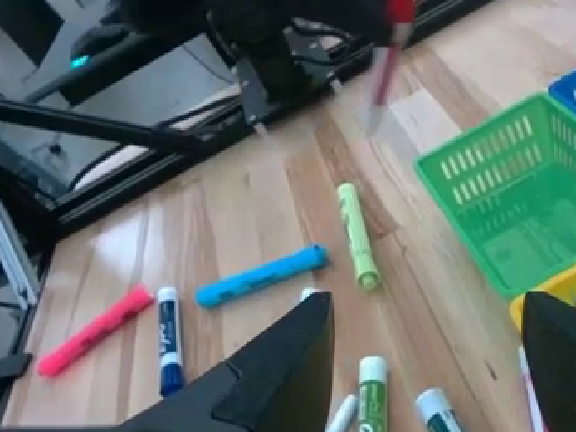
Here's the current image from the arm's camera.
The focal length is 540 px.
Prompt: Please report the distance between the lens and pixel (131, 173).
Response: Around 74.5 centimeters

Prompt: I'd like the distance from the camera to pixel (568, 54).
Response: Around 48.0 centimeters

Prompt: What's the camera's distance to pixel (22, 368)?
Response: Around 56.9 centimeters

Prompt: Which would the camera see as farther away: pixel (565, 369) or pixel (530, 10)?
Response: Pixel (530, 10)

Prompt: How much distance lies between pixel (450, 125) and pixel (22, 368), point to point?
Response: Around 47.6 centimeters

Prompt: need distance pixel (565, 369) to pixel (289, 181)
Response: Around 49.3 centimeters

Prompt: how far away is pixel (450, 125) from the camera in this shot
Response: Around 49.6 centimeters

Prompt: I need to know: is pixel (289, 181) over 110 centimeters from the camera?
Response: No

